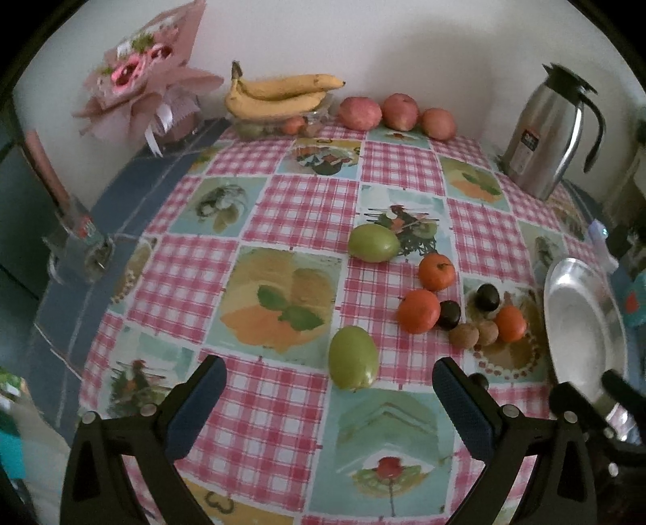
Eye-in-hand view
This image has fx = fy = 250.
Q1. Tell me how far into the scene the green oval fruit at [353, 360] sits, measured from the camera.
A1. 0.176 m

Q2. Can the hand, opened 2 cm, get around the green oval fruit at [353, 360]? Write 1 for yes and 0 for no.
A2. 0

